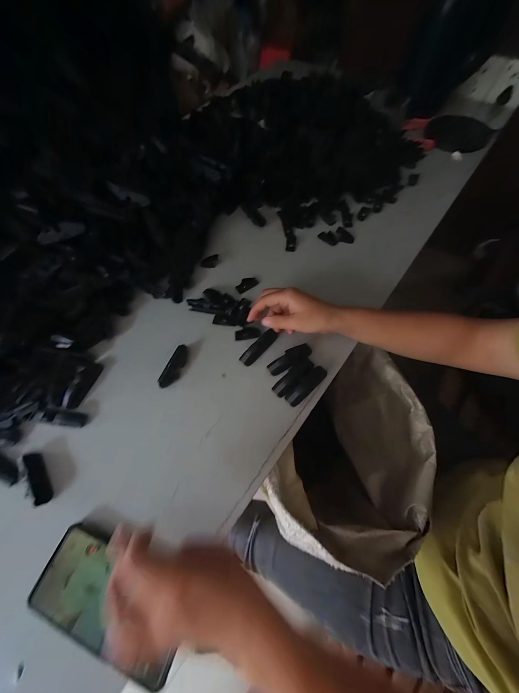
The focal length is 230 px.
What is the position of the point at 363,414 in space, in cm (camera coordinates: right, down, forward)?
(21.5, 14.0, 48.2)

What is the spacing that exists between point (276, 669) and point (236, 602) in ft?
0.17

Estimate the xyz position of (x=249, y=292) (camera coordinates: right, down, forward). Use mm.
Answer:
(-18, -99, 425)

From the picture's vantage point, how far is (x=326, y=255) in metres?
0.46

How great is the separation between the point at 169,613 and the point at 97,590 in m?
0.13

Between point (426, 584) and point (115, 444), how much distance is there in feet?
1.55

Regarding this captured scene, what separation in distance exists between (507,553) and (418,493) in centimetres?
11.9

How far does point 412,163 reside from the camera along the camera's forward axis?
1.815 ft

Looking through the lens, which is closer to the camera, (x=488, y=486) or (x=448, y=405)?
(x=488, y=486)

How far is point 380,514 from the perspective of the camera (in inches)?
14.87

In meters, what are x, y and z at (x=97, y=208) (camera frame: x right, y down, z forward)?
(-0.270, -0.230, 0.388)

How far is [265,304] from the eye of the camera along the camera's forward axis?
34.1 centimetres

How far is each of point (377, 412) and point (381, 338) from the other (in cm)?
19.6

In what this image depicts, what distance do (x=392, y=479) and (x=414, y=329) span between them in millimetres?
259

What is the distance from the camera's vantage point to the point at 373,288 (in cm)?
47.1

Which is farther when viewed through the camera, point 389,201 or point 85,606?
point 389,201

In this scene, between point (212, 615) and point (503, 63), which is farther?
point (503, 63)

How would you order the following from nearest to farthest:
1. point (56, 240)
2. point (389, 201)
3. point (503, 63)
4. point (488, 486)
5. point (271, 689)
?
point (271, 689) < point (488, 486) < point (56, 240) < point (389, 201) < point (503, 63)

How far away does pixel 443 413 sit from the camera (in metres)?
0.52

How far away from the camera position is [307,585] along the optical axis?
40.8cm

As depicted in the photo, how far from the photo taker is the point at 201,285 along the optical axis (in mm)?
440

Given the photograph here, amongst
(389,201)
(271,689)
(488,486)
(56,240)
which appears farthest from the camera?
(389,201)

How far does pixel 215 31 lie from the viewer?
1.54 metres
